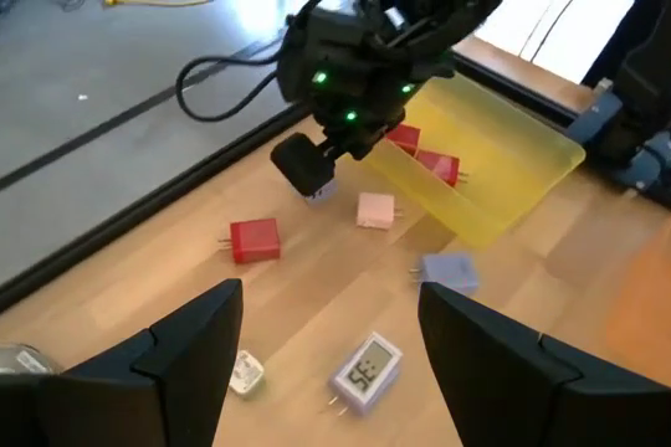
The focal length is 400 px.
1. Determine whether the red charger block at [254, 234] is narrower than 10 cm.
yes
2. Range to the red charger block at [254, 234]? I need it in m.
0.473 m
